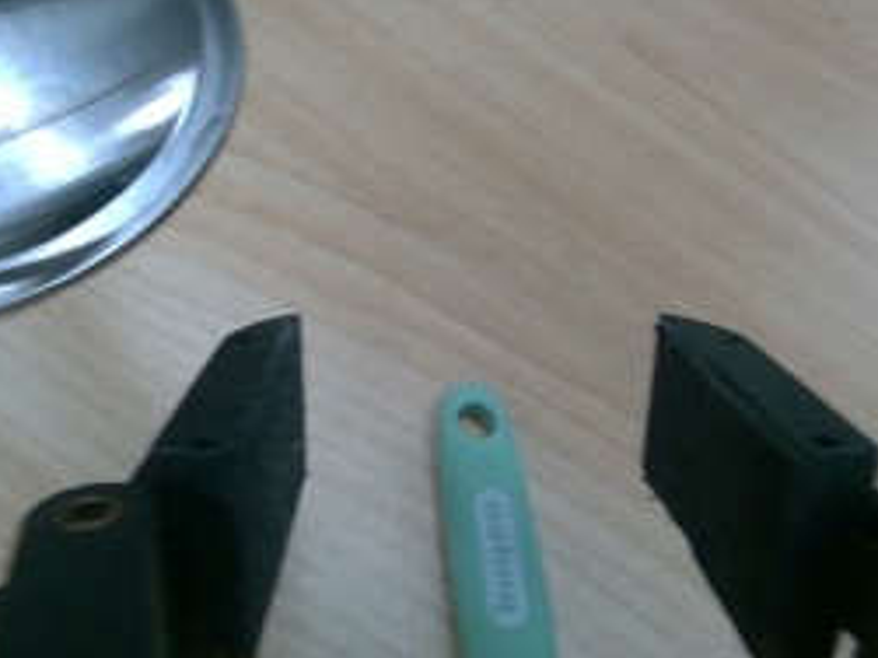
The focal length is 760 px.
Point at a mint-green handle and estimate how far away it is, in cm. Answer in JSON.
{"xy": [494, 572], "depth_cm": 13.9}
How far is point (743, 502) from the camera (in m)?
0.078
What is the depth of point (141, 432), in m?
0.147
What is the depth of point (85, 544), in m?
0.062
